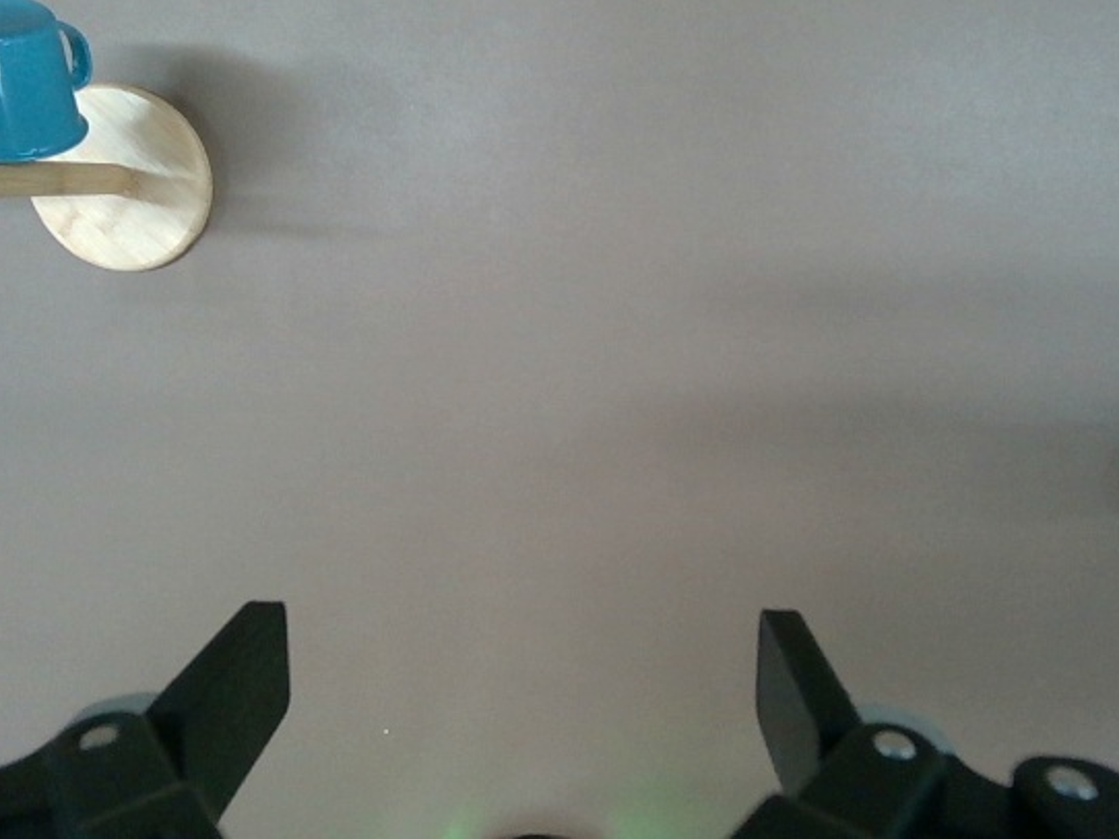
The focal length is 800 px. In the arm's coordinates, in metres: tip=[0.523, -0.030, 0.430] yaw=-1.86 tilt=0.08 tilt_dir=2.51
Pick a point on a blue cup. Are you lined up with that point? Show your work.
Blue cup: at (1, 73)
Going straight down, the gripper lands at: (576, 340)
Offset right in the image ≈ -0.295 m
Offset up in the image ≈ 0.172 m
Image right, in the arm's axes = (cos(yaw), sin(yaw)) = (cos(-1.86), sin(-1.86)) = (-0.285, -0.958)
Image up, in the arm's axes = (-sin(yaw), cos(yaw)) = (0.958, -0.285)
Move = offset right × image right + offset up × image up = -0.295 × (-0.285, -0.958) + 0.172 × (0.958, -0.285) = (0.249, 0.234) m
Target = tip + move = (0.523, -0.030) + (0.249, 0.234) = (0.772, 0.204) m
Distance to move = √(0.249² + 0.234²) = 0.342 m
Lined up (within 0.02 m)? 0.342 ≥ 0.02, so no
